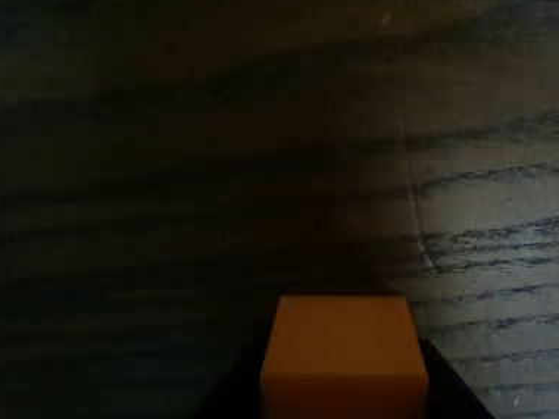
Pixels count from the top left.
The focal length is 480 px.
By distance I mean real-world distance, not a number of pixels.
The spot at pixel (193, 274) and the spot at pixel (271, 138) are 32 mm apart.
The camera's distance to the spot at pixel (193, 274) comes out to 98 mm.
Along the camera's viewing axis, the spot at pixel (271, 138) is 90 mm out.
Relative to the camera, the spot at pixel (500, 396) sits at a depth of 101 mm.
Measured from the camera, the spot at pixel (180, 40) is 87 mm away.
